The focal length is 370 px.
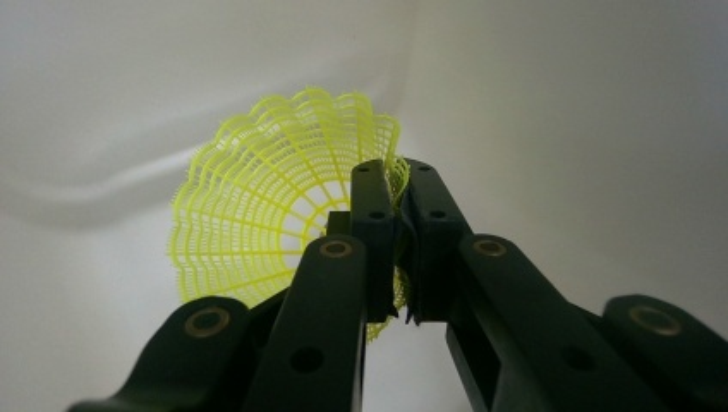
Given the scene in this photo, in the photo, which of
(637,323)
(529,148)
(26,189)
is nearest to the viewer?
(637,323)

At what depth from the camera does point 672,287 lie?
213mm

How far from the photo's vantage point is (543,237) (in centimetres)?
20.5

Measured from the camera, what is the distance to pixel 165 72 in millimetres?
175

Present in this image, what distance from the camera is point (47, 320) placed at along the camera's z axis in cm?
16.7

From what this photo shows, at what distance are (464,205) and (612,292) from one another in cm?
10.0

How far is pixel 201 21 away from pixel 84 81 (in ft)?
0.20

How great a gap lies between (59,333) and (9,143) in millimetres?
88

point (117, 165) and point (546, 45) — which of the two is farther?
point (546, 45)

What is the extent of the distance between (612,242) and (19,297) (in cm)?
29.8

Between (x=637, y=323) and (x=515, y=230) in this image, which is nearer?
(x=637, y=323)

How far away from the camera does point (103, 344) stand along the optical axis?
0.17 metres

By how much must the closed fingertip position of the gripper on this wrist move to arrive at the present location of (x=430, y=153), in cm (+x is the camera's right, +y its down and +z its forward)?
(3.1, -2.3, 9.1)

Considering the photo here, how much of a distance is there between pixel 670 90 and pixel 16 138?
13.50 inches

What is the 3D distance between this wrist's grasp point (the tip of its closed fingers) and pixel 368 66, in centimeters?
11.0

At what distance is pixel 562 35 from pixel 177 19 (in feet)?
0.67

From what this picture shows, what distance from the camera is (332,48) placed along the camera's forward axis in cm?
19.0

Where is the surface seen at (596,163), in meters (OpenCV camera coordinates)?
(0.132, -0.024, 0.211)

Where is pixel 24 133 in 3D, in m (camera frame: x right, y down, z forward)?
(-0.153, -0.033, 0.166)

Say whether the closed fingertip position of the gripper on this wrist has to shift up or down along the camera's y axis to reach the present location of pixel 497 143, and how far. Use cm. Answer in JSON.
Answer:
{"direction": "up", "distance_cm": 3.0}

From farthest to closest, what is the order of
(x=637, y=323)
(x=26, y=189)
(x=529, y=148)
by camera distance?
(x=529, y=148)
(x=26, y=189)
(x=637, y=323)

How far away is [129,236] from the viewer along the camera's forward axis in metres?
0.17

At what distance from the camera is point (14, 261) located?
16.6cm

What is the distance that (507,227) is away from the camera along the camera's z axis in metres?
0.20

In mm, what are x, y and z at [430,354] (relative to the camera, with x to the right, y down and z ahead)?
(34, 75, 189)

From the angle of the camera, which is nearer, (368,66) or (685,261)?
(368,66)

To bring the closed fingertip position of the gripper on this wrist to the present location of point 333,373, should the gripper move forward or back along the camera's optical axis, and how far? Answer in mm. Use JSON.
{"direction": "back", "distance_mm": 57}
